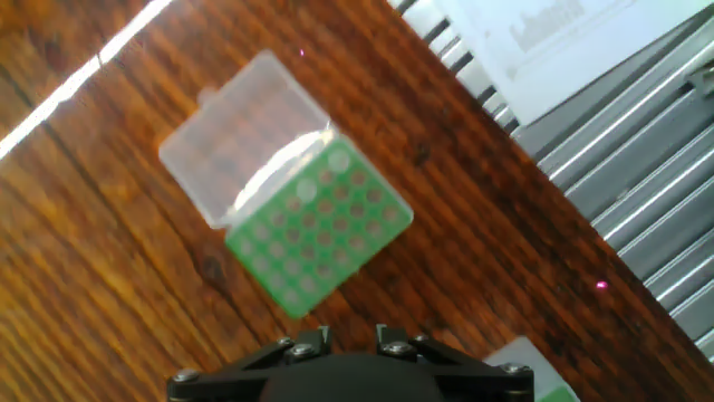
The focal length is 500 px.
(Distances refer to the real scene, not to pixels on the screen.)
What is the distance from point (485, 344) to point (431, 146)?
0.688 ft

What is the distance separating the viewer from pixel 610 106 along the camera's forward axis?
1.607 ft

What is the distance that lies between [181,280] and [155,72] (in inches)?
8.28

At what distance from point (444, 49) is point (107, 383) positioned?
486 mm

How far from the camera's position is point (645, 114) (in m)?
0.490

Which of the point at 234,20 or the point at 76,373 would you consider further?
the point at 76,373

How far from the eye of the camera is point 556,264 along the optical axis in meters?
0.507

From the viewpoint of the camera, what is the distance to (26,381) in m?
0.533

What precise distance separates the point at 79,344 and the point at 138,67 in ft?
0.958

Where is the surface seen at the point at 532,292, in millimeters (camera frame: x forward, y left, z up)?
(510, -174, -97)

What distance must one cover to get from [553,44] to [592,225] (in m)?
0.180

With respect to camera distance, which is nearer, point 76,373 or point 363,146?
point 363,146

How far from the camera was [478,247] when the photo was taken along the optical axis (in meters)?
0.507

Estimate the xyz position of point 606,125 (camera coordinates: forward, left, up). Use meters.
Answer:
(0.492, -0.239, 0.069)

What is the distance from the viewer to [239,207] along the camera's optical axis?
50.6cm

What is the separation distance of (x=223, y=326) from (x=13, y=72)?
32.9 centimetres

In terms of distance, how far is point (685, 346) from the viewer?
0.513 m

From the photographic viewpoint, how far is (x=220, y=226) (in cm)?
51.0

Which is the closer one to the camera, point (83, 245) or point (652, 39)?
point (652, 39)

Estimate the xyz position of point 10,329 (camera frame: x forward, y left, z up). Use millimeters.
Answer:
(528, 366, -140)

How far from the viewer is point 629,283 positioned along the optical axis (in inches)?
19.96
